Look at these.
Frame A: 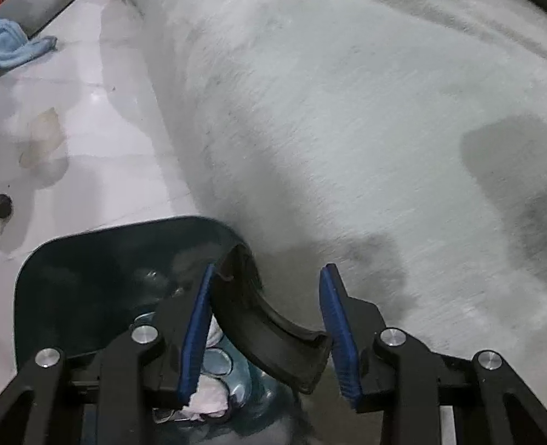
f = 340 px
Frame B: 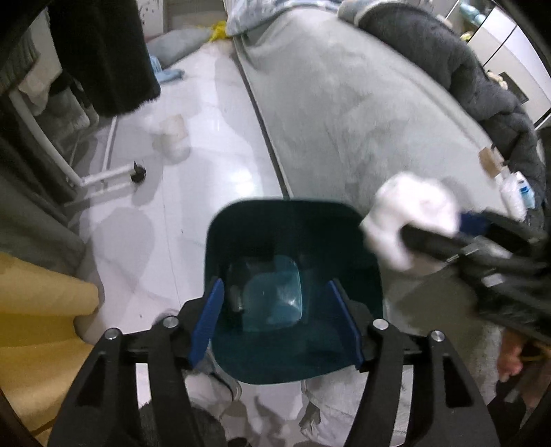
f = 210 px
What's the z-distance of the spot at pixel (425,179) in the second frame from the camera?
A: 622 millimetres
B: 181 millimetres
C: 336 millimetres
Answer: B
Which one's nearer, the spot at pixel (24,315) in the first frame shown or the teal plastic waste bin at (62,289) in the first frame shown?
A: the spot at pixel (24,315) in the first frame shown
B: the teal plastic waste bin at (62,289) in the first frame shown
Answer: A
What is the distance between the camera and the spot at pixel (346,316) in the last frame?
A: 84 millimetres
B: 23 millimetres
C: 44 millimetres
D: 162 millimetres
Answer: A
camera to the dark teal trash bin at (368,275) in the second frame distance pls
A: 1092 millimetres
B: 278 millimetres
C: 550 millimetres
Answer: B
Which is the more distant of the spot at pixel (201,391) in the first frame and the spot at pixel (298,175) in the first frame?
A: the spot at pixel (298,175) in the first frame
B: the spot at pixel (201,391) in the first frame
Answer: B
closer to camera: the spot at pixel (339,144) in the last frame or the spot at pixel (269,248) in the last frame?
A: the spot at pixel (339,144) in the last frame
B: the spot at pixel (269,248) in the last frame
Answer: A
